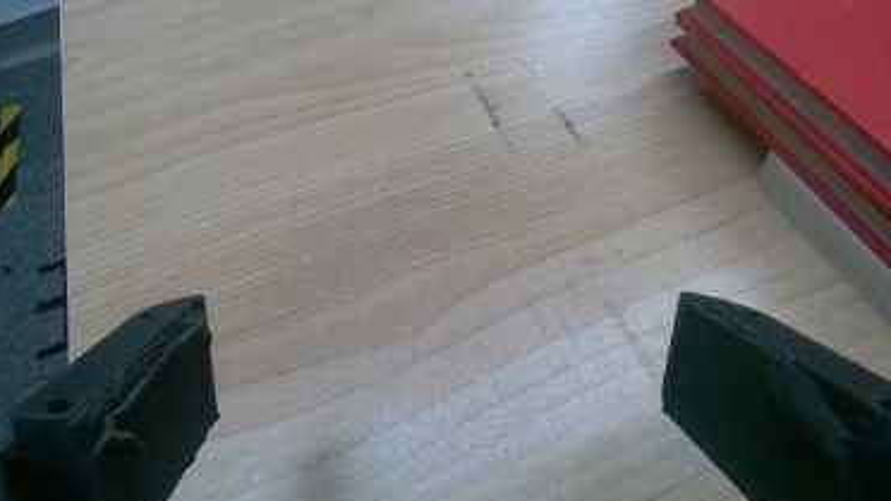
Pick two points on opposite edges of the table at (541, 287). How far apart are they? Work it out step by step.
True span ≈ 22.1 cm
Endpoints: (70, 287), (851, 287)
Span in the image = 851 - 70 = 781 px
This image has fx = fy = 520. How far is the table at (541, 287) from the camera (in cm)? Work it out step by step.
Distance from the camera = focal length × true span / span in the image = 520 × 22.1 / 781 = 14.7 cm
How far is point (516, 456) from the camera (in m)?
0.122
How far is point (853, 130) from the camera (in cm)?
11.8
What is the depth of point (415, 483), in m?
0.122
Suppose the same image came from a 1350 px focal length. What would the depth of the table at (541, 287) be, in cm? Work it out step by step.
Distance from the camera = focal length × true span / span in the image = 1350 × 22.1 / 781 = 38.2 cm
